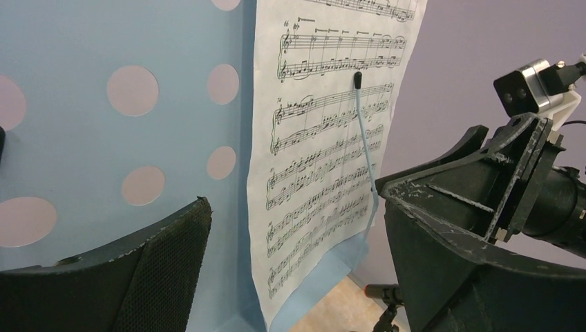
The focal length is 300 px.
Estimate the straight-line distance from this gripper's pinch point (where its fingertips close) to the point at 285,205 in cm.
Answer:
7.3

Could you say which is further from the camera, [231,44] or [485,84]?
[485,84]

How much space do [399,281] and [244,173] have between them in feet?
0.338

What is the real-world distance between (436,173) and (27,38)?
0.238 meters

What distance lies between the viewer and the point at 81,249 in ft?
0.411

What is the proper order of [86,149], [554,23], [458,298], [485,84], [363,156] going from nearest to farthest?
[458,298] < [86,149] < [363,156] < [554,23] < [485,84]

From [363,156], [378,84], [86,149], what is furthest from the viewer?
[363,156]

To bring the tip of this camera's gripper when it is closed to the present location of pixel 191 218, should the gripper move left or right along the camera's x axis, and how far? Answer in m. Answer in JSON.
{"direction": "left", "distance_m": 0.043}

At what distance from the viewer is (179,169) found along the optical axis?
0.485 ft

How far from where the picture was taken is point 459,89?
0.634m

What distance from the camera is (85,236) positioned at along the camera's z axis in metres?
0.124

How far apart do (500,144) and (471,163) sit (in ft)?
0.076

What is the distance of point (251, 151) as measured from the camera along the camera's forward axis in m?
0.180

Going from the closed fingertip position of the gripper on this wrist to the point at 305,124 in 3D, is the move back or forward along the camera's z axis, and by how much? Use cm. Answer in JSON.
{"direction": "forward", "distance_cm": 6.0}

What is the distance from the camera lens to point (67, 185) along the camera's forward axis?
112 millimetres

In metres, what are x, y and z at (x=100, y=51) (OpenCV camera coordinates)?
(-0.071, -0.041, 0.106)

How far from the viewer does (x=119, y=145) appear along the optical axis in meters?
0.122

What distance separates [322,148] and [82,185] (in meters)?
0.164

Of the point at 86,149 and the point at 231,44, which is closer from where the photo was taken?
the point at 86,149

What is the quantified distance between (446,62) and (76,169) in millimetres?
696

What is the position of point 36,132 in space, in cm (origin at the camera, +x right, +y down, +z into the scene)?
(-8.9, -1.1, 10.0)

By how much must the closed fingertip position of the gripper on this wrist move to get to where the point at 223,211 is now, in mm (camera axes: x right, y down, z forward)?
(-45, 8, 31)

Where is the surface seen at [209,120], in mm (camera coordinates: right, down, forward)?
(-45, -23, 151)

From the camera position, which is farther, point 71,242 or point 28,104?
point 71,242

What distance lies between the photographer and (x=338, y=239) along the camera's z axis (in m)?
0.335

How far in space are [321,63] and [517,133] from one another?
150mm

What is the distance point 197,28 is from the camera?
12.9 centimetres
